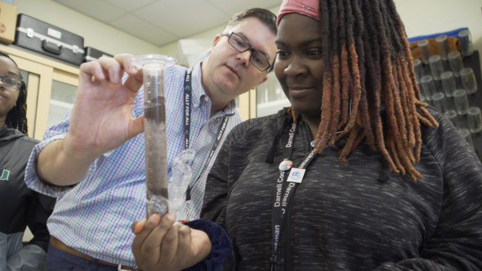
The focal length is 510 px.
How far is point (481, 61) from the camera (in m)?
1.825
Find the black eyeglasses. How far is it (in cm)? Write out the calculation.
Position in the image: (246, 47)
Opposite edges: (227, 33), (268, 68)
Span in the image = sqrt((268 - 227)**2 + (68 - 33)**2) = 54 px
Real span ~ 14.3 cm
Distance = focal length * real span / span in the image = 510 * 14.3 / 54 = 135.1 cm
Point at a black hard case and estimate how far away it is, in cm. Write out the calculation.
Position in the image: (49, 40)
Opposite edges: (17, 26), (83, 54)
Span in the image = sqrt((83 - 17)**2 + (54 - 26)**2) = 72 px
Real span ~ 32.6 cm
Distance = focal length * real span / span in the image = 510 * 32.6 / 72 = 230.9 cm
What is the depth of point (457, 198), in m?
0.889
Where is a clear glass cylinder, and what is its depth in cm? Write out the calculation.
Position in the image: (155, 131)
Opposite edges: (152, 54), (161, 216)
Span in the image = sqrt((161 - 152)**2 + (216 - 54)**2) = 162 px
Real span ~ 27.2 cm
Distance = focal length * real span / span in the image = 510 * 27.2 / 162 = 85.6 cm
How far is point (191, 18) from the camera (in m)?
2.759
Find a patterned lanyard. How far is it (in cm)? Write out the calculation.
Position in the image: (288, 187)
Opposite edges: (271, 270), (295, 123)
Span in the image = sqrt((295 - 271)**2 + (270 - 123)**2) = 149 px
Real span ~ 28.1 cm
Distance = focal length * real span / span in the image = 510 * 28.1 / 149 = 96.2 cm
